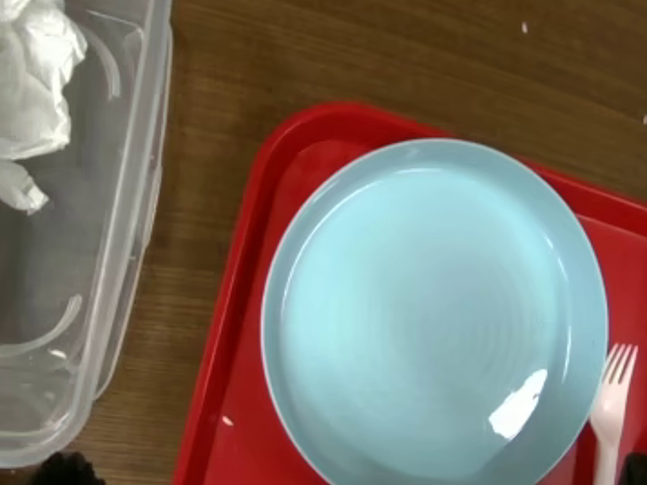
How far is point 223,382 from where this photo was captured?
27.2 cm

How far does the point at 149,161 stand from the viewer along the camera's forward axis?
27.6 centimetres

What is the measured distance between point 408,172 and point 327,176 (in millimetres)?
41

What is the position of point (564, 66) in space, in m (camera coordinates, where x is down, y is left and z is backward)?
(-0.103, -0.141, -0.339)

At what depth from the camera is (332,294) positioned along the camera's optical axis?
0.940ft

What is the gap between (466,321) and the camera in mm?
302

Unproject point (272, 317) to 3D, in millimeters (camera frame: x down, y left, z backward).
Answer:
(35, 23, -272)

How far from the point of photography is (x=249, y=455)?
0.27m

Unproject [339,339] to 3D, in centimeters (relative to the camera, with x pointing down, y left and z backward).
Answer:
(4.8, -0.8, -28.6)

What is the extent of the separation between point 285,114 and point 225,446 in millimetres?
162

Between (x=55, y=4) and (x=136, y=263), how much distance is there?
0.11m

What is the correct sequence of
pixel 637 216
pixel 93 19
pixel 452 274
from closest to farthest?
pixel 93 19 → pixel 452 274 → pixel 637 216

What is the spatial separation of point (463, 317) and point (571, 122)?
0.14m

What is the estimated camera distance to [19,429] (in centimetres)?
23.9

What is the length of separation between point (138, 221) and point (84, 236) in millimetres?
24

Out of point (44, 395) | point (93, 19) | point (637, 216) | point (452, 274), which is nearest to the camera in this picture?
point (44, 395)

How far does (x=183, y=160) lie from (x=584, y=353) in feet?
0.75

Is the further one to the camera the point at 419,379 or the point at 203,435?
the point at 419,379

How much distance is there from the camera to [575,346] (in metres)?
0.31

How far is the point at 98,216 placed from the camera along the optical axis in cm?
26.9

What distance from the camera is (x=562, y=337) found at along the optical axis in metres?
0.31

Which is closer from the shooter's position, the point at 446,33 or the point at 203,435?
the point at 203,435

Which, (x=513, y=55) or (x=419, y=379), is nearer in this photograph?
(x=419, y=379)
